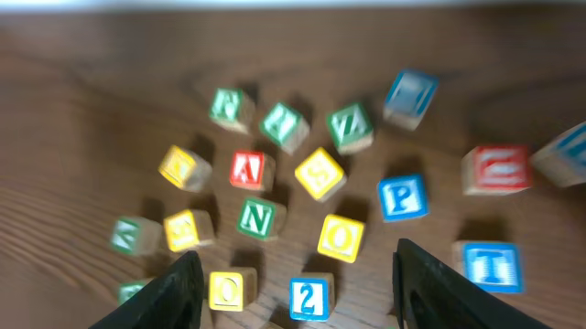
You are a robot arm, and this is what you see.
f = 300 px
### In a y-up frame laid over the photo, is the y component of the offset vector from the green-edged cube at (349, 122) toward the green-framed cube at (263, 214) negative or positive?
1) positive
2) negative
2

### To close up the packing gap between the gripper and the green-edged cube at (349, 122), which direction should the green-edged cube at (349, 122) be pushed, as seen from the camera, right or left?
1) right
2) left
2

